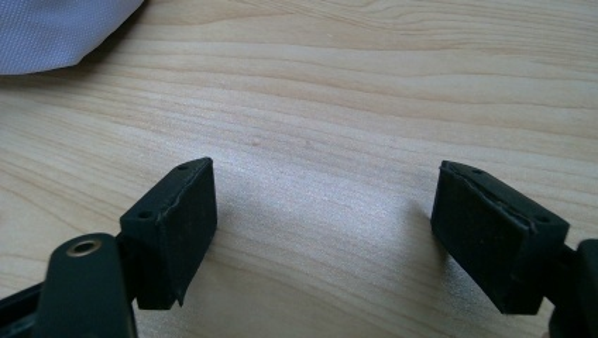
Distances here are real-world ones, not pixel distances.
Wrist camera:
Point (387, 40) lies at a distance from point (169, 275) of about 13.6 centimetres.
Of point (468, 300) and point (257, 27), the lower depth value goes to point (468, 300).
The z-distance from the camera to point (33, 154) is 11.6 centimetres.
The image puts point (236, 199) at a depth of 10.7 centimetres.
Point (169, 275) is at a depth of 6.3 centimetres.
